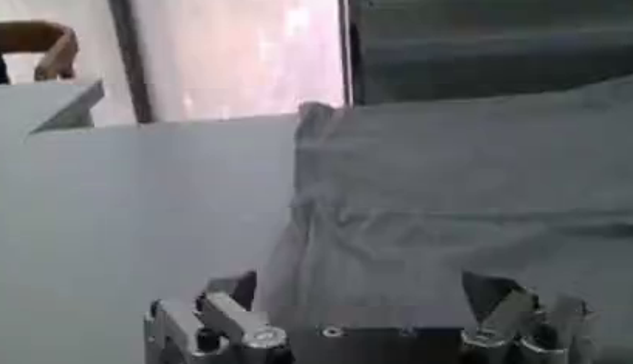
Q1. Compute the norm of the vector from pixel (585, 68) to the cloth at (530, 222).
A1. Straight line: 1268 mm.

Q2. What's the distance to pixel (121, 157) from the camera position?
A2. Roughly 451 mm from the viewpoint.

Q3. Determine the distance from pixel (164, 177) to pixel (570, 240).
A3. They're about 293 mm apart.

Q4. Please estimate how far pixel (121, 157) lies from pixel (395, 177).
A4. About 242 mm, straight-line.

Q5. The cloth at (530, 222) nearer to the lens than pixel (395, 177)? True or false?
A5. True.

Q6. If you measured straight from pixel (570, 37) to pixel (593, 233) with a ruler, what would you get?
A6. Close to 830 mm.

